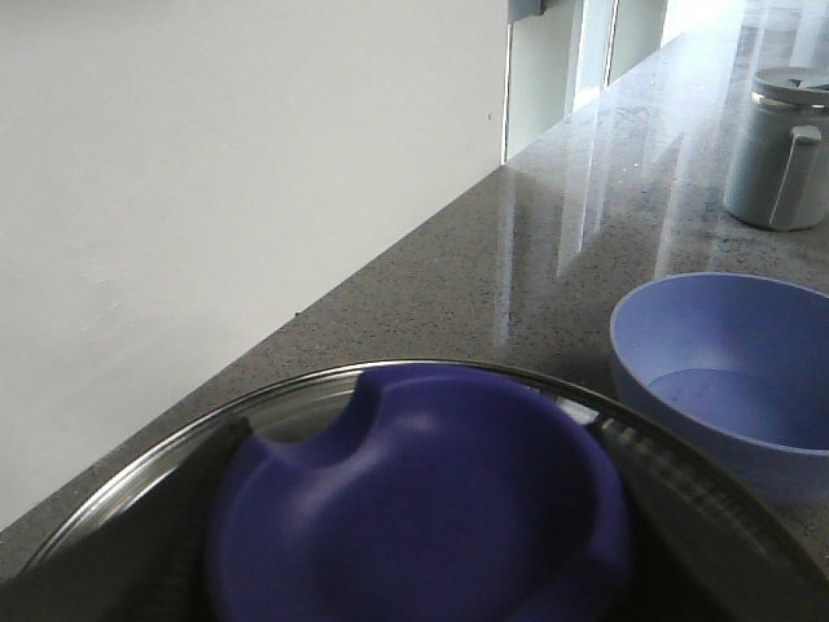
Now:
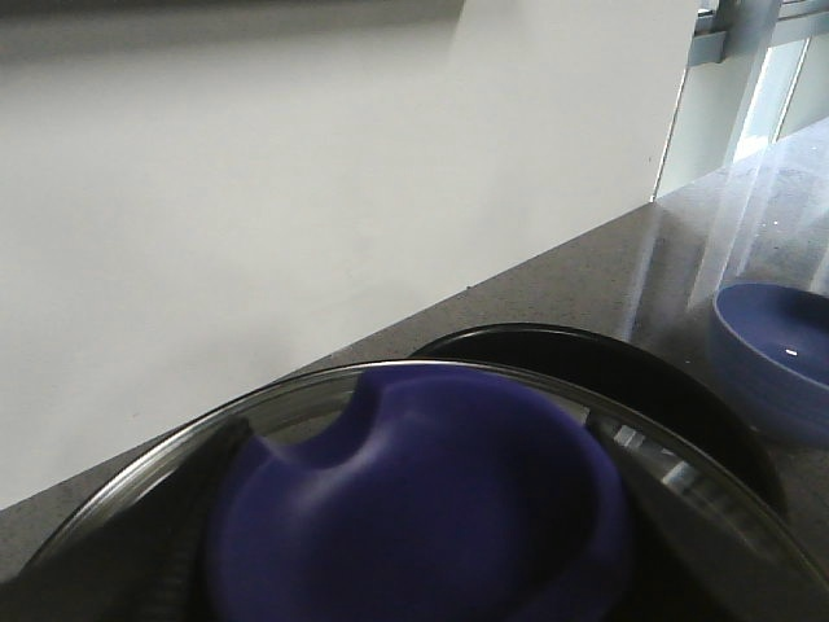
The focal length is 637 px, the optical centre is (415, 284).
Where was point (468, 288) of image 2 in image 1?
[296, 315]
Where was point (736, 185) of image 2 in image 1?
[584, 133]
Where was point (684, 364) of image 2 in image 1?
[578, 357]
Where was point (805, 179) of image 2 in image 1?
[651, 114]
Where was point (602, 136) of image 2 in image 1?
[428, 95]
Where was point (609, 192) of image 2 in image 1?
[451, 162]
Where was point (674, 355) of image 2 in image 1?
[563, 348]
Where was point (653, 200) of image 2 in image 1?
[504, 162]
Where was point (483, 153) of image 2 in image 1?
[269, 134]
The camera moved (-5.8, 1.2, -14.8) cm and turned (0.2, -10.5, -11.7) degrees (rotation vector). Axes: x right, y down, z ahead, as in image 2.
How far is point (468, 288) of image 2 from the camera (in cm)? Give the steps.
Same point in image 1: (296, 315)
Lens distortion: small
Corrected for the turn = (296, 315) rotated by (-0.2, 10.5, 11.7) degrees = (409, 304)
Shift in x = 409 − 468 = -59 px
Pixels from centre = 409 − 415 = -6 px
Depth = (focal length × move right − pixels from centre × move ahead) / shift = (637 × (-5.8) − (-6) × (-14.8)) / (-59) = (-3694.6 − 88.8) / (-59) = -3783.4 / (-59) = 64.1 cm
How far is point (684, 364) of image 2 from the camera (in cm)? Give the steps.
Same point in image 1: (578, 357)
Lens distortion: small
Corrected for the turn = (578, 357) rotated by (-0.2, 10.5, 11.7) degrees = (689, 410)
Shift in y = 410 − 364 = 46 px
Pixels from centre = 410 − 284 = 126 px
Depth = (focal length × move down − pixels from centre × move ahead) / shift = (637 × 1.2 − 126 × (-14.8)) / 46 = (764.4 − (-1864.8)) / 46 = 2629.2 / 46 = 57.2 cm
